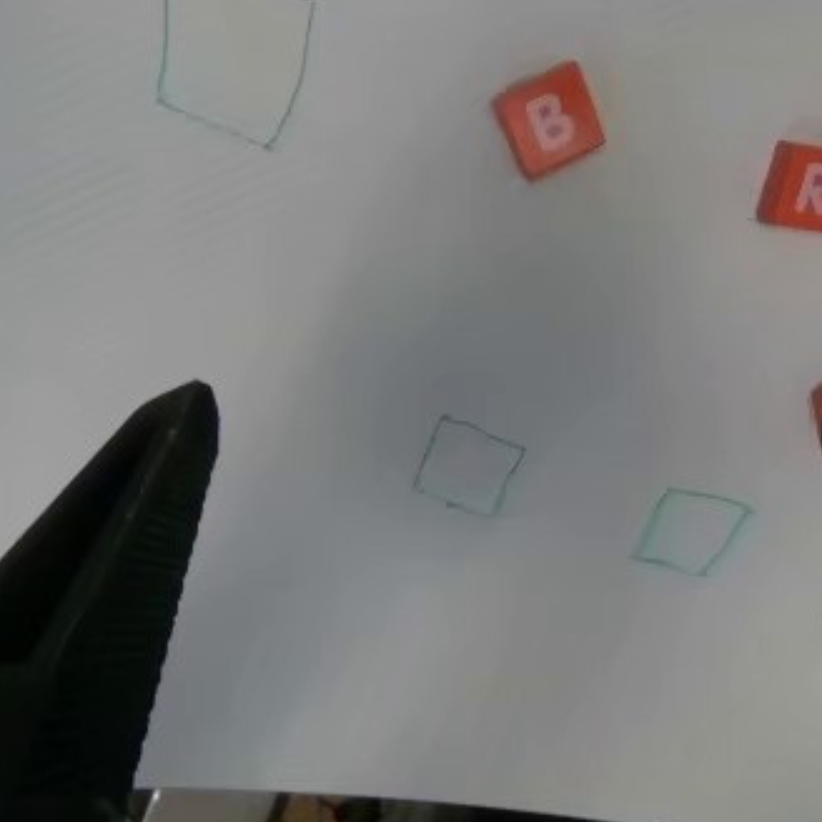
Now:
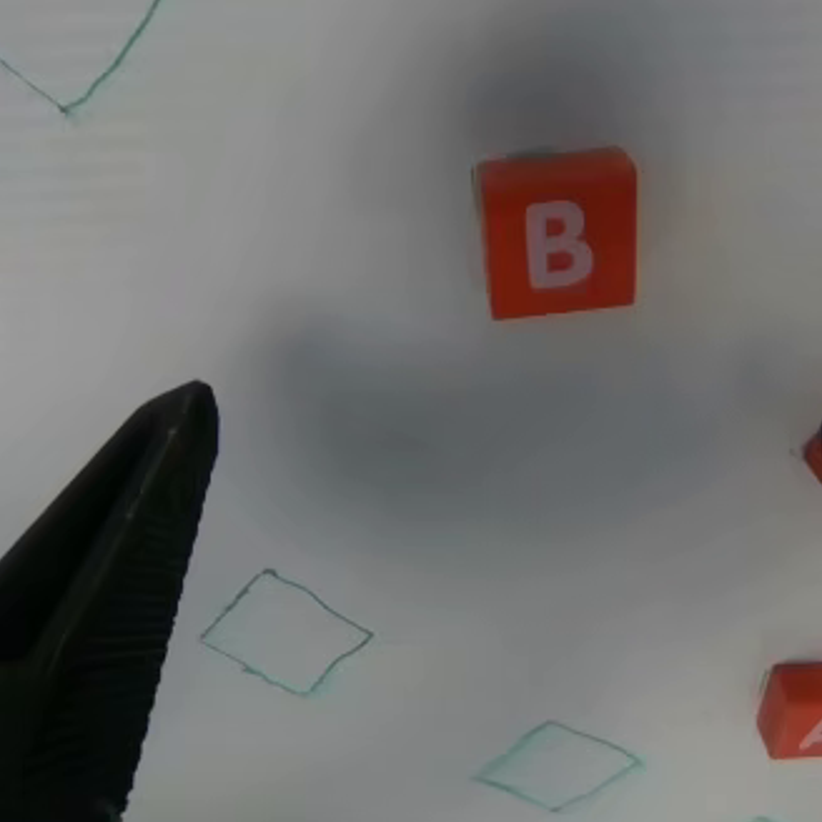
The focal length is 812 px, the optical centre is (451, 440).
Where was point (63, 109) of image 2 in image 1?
[266, 146]
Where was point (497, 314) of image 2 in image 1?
[527, 175]
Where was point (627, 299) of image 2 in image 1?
[601, 139]
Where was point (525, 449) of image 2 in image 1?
[579, 274]
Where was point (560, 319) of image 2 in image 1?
[570, 179]
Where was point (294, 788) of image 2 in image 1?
[506, 604]
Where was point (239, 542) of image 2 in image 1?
[420, 400]
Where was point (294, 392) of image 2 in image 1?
[428, 279]
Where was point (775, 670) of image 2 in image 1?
[814, 394]
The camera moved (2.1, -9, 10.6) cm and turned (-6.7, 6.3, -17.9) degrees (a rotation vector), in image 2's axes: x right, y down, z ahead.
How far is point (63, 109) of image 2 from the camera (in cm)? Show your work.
In image 1: (266, 146)
Lens distortion: small
Without the rotation = (266, 146) rotated by (6.7, -6.3, 17.9) degrees = (282, -37)
Shift in x = 282 - 63 = 219 px
Pixels from centre = 282 - 451 = -169 px
Depth = (focal length * move right - pixels from centre * move ahead) / shift = (812 * 2.1 - (-169) * 10.6) / 219 = (1705.2 - (-1791.4)) / 219 = 3496.6 / 219 = 16.0 cm
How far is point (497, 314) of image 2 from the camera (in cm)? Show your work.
In image 1: (527, 175)
Lens distortion: small
Without the rotation = (527, 175) rotated by (6.7, -6.3, 17.9) degrees = (536, 94)
Shift in y = 94 - 314 = -220 px
Pixels from centre = 94 - 440 = -346 px
Depth = (focal length * move down - pixels from centre * move ahead) / shift = (812 * (-9) - (-346) * 10.6) / (-220) = (-7308 - (-3667.6)) / (-220) = -3640.4 / (-220) = 16.5 cm
